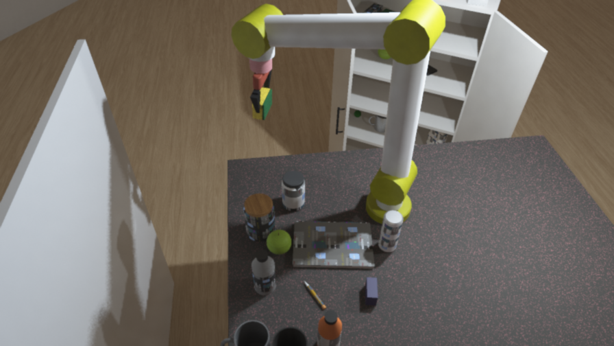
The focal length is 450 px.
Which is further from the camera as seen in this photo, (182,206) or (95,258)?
(182,206)

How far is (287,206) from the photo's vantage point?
1.411 metres

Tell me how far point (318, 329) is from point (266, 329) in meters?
0.122

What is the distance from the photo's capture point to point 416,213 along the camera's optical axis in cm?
142.5

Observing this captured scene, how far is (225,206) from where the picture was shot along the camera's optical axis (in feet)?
8.027

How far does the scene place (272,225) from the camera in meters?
1.316

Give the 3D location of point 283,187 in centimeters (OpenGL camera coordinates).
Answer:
(-7.2, -4.3, -136.6)

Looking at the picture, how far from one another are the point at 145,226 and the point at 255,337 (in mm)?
791

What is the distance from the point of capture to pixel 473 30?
83.06 inches

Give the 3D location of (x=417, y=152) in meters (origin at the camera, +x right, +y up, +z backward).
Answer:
(0.403, 0.076, -1.634)

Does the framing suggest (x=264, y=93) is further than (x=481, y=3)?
No

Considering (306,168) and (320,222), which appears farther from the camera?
(306,168)

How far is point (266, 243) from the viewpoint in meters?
1.290

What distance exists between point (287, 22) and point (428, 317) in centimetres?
84.4

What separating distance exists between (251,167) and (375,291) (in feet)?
2.070

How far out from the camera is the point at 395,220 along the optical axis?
123.2cm

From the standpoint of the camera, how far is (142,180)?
101.58 inches
